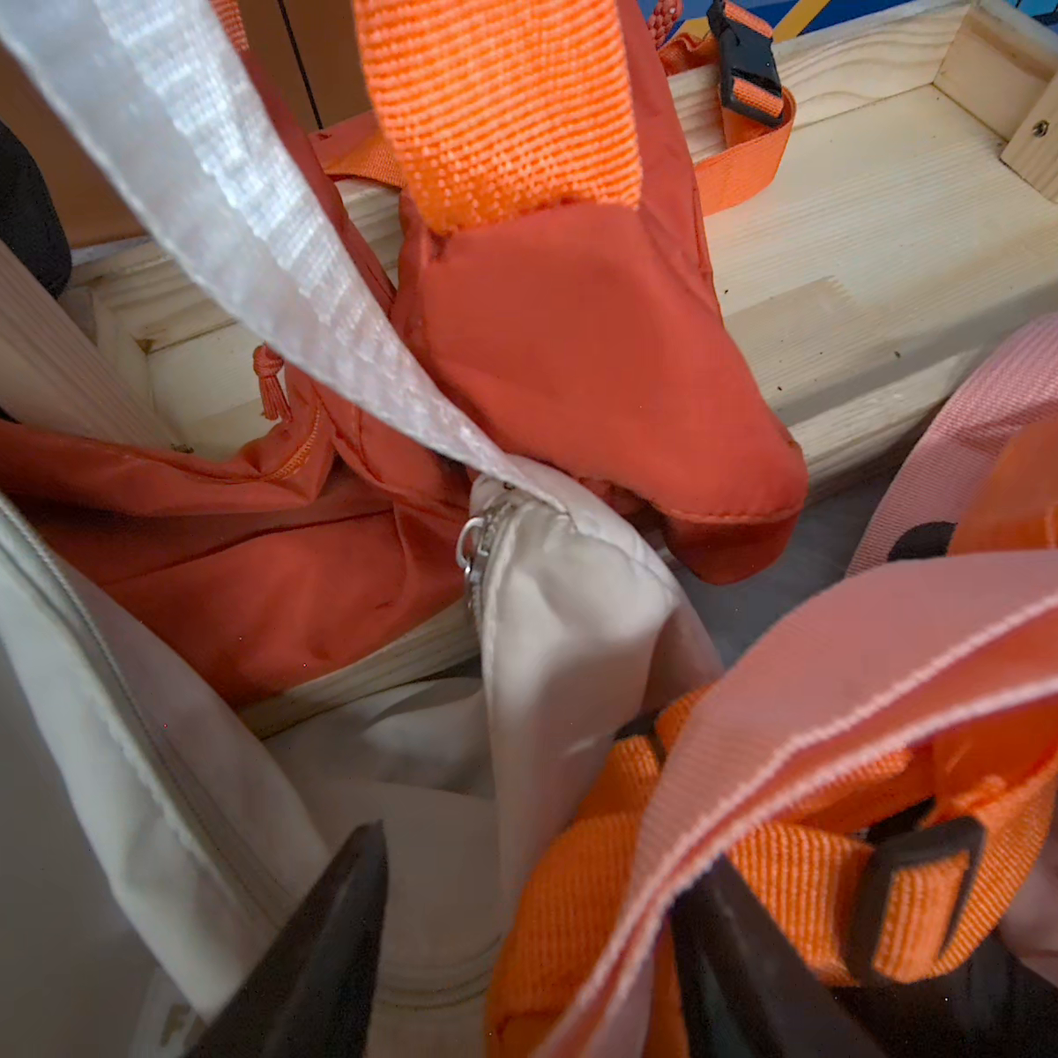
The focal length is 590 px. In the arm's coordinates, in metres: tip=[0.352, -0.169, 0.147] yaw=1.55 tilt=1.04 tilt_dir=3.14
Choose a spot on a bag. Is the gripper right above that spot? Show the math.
Bag: at (899, 689)
Spot straight below the gripper: (534, 859)
Offset right in the picture ≈ 0.046 m
Offset up in the picture ≈ 0.014 m
Picture right, in the arm's axes = (cos(yaw), sin(yaw)) = (cos(1.55), sin(1.55)) = (0.021, 1.000)
Picture up, in the arm's axes = (-sin(yaw), cos(yaw)) = (-1.000, 0.021)
Move = offset right × picture right + offset up × picture up = 0.046 × (0.021, 1.000) + 0.014 × (-1.000, 0.021) = (-0.013, 0.046) m
Target = tip + move = (0.352, -0.169) + (-0.013, 0.046) = (0.339, -0.123) m
Length of the move = √((-0.013)² + 0.046²) = 0.048 m
Lined up (within 0.02 m)? 0.048 ≥ 0.02, so no
